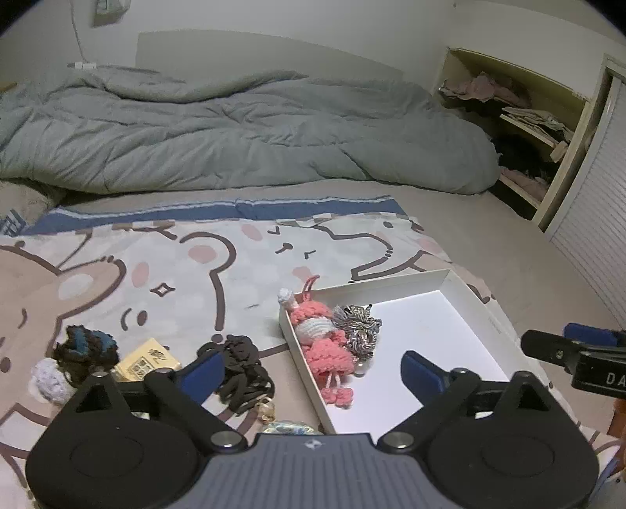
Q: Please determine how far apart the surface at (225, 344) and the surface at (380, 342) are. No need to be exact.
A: 0.21 meters.
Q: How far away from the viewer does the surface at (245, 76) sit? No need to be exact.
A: 0.79 meters.
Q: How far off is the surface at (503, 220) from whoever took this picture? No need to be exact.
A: 0.87 meters.
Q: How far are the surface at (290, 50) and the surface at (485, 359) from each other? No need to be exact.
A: 1.19 meters.
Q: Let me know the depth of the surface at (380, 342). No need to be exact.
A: 0.39 meters.
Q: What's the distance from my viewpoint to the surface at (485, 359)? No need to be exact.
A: 0.40 meters.
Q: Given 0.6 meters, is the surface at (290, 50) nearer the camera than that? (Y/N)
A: N.
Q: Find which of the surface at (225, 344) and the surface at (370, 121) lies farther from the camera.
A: The surface at (370, 121).
